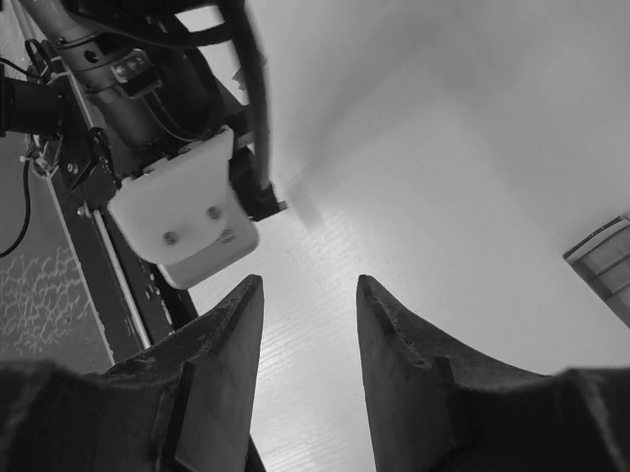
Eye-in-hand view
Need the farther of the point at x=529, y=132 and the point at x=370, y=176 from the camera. The point at x=370, y=176
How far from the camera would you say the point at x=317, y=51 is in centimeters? 33.4 centimeters
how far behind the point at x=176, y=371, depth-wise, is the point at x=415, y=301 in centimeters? 22.9 centimeters
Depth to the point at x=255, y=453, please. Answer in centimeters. 39.0 centimeters
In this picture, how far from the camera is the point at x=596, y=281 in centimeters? 23.8 centimeters
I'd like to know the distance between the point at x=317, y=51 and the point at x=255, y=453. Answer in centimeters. 35.7 centimeters
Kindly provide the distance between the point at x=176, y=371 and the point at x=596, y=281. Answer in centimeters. 24.7 centimeters
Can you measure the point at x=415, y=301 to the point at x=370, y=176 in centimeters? 9.6 centimeters
